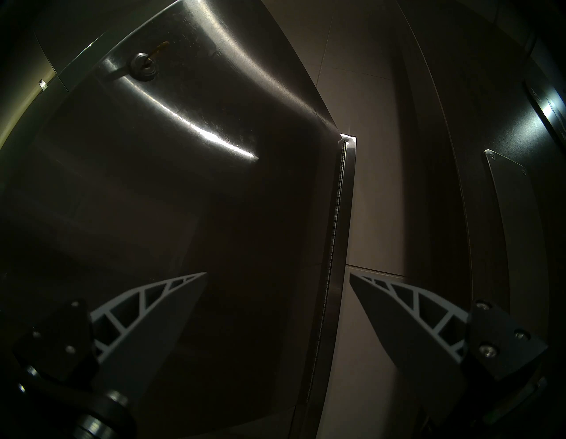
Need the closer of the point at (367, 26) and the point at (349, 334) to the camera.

point at (349, 334)

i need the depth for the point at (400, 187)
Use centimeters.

44.7

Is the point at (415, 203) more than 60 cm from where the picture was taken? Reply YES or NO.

NO

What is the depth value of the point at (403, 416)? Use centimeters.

27.3

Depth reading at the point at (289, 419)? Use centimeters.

28.1

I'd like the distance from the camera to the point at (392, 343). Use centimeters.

7.7

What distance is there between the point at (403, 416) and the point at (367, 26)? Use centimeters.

127.8

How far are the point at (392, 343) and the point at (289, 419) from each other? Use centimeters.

33.0

